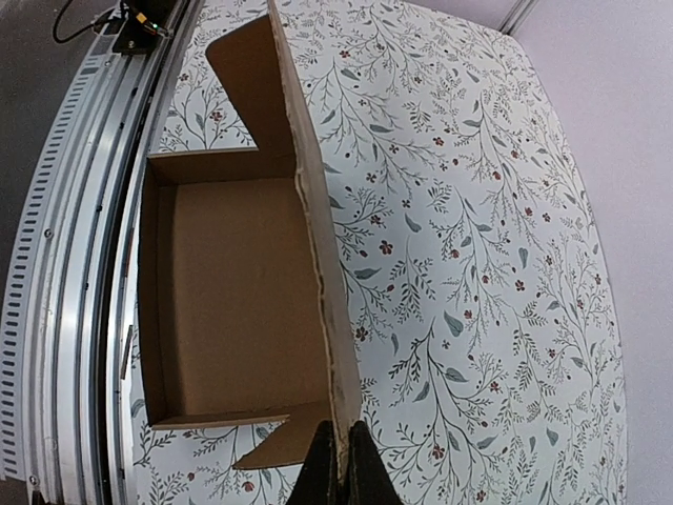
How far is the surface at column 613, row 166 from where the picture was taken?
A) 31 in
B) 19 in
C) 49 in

B

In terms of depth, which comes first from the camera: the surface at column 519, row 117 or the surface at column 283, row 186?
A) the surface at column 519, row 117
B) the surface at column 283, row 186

B

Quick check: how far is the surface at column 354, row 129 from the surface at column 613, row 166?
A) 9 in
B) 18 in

B

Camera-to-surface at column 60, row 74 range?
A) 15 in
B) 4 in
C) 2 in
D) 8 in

A

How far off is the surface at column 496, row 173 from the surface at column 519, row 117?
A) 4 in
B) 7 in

B

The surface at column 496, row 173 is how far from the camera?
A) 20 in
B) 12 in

A

